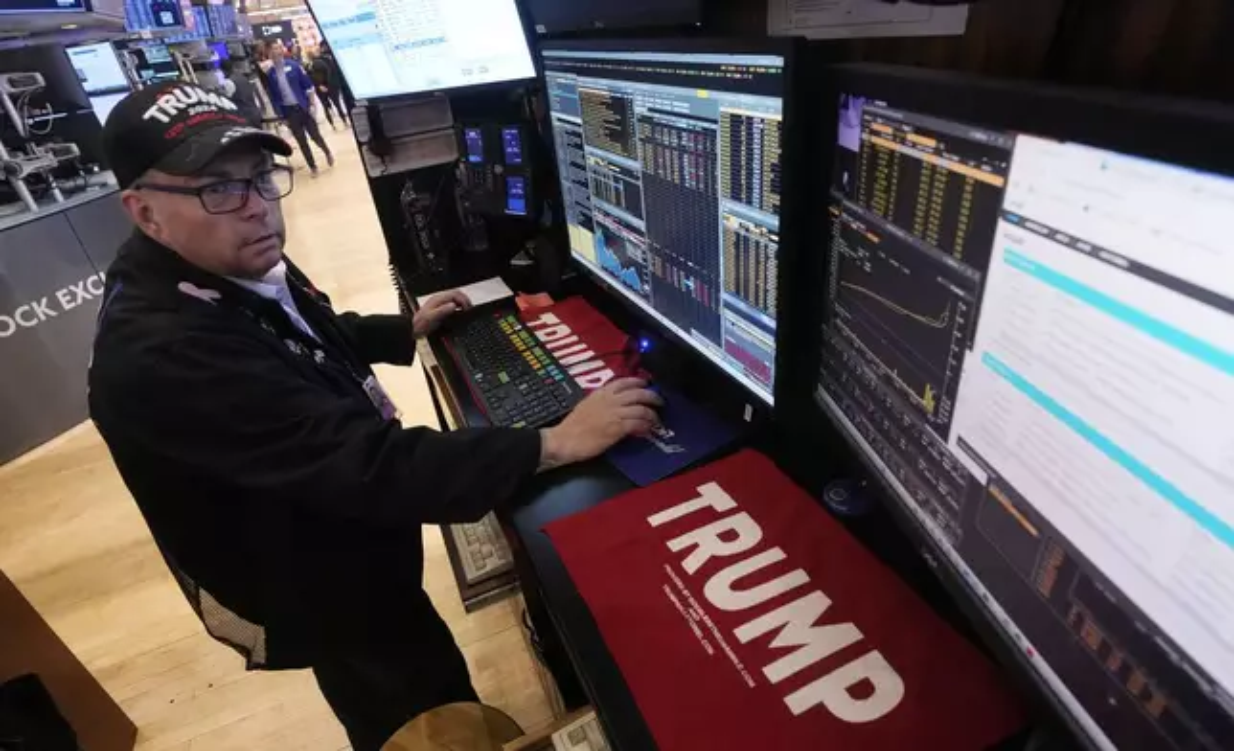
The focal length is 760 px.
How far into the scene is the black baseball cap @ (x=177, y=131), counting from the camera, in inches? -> I'd estimate 36.6in.
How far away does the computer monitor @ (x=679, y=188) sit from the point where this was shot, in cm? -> Looks like 93.4cm.
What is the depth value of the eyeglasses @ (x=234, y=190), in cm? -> The depth is 97.6cm.
